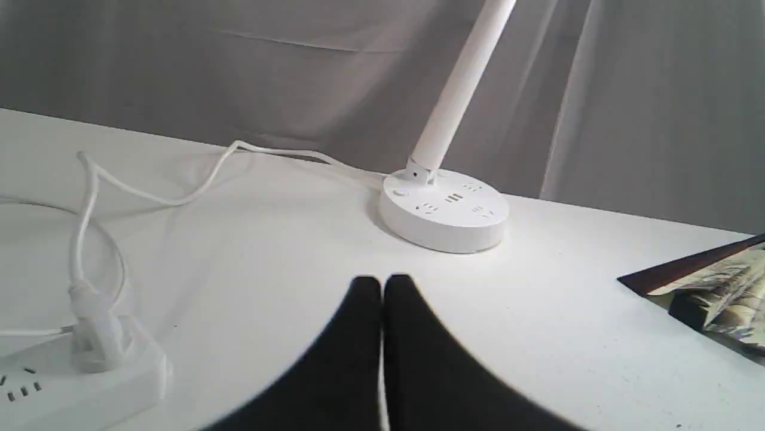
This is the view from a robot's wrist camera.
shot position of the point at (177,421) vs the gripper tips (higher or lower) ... lower
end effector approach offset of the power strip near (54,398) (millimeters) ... 134
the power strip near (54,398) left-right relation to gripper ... left
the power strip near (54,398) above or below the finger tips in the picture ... below
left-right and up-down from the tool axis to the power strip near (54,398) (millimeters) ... left 175, then down 141
